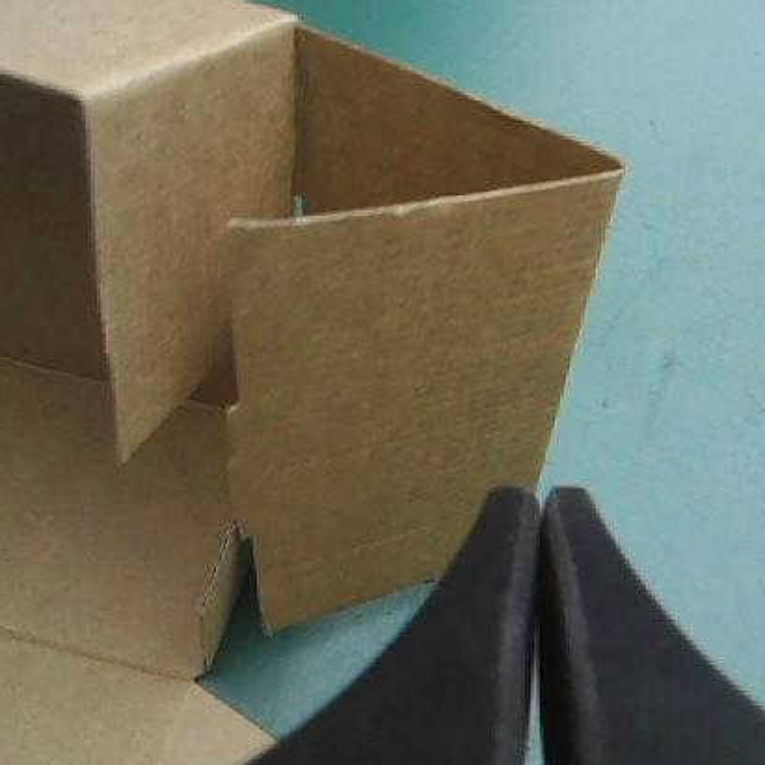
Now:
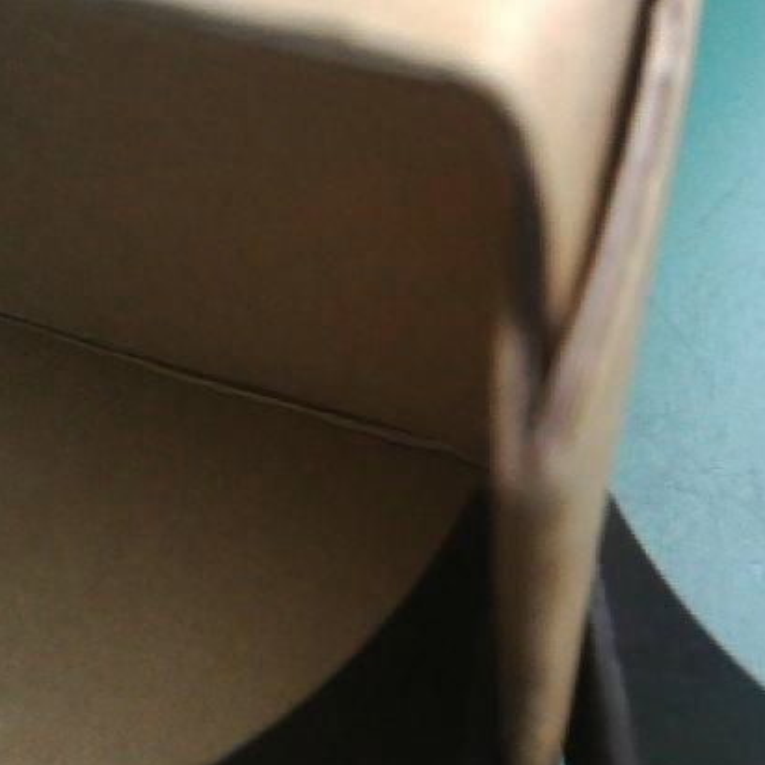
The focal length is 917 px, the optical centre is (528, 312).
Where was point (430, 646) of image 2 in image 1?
on the gripper
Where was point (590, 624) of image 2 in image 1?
on the gripper
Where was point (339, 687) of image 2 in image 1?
on the gripper
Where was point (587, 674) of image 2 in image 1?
on the gripper
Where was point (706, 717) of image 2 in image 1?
on the gripper
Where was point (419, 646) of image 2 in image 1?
on the gripper
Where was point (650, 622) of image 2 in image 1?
on the gripper
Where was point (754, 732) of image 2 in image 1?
on the gripper
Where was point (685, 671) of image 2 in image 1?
on the gripper
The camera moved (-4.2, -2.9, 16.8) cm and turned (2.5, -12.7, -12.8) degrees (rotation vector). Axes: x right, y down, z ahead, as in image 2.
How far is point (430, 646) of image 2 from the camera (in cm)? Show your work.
In image 1: it moves with the camera, so can't triangulate
Depth ≈ 8.1 cm
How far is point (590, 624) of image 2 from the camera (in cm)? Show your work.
In image 1: it moves with the camera, so can't triangulate
Depth ≈ 8.6 cm
